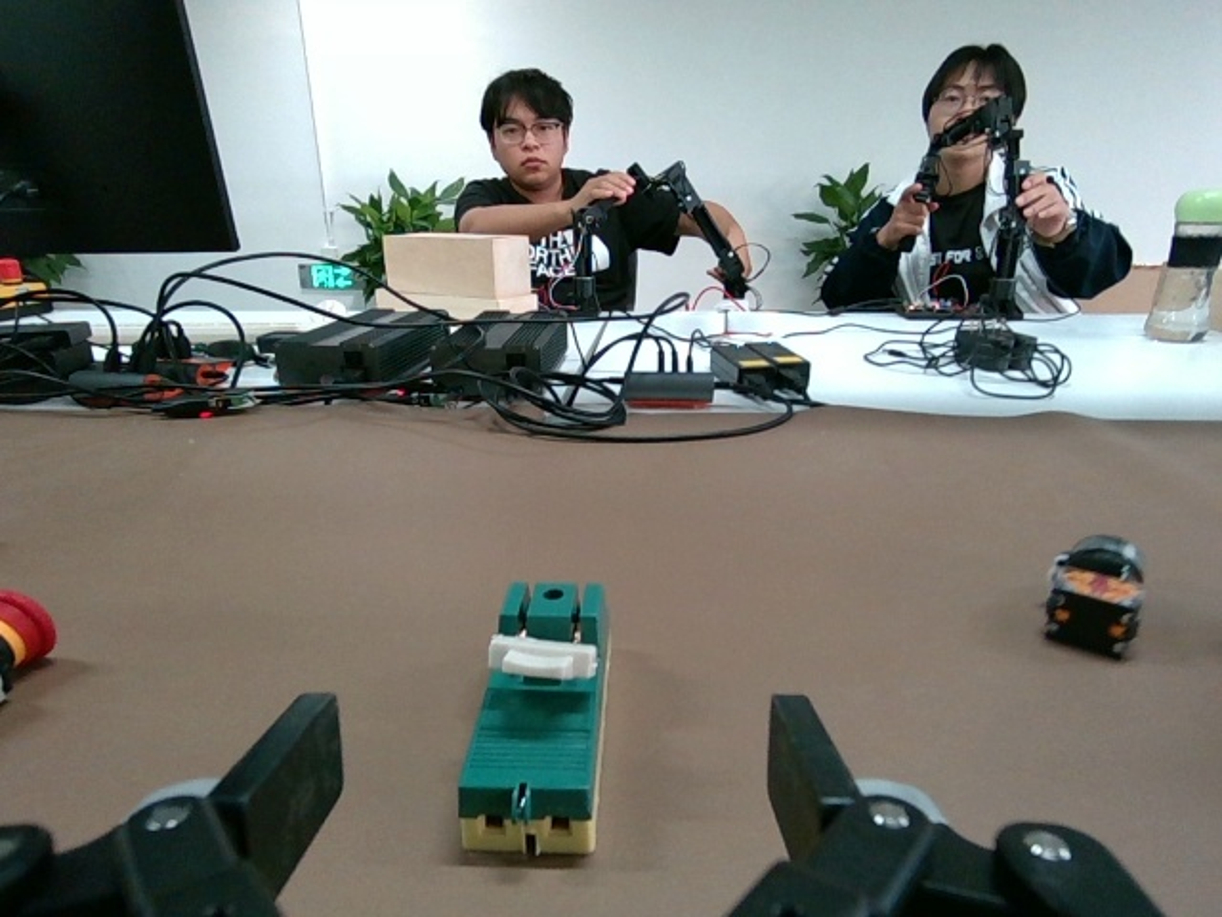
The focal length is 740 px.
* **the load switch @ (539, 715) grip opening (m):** 0.04
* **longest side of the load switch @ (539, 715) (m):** 0.11
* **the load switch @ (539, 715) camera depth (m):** 0.26
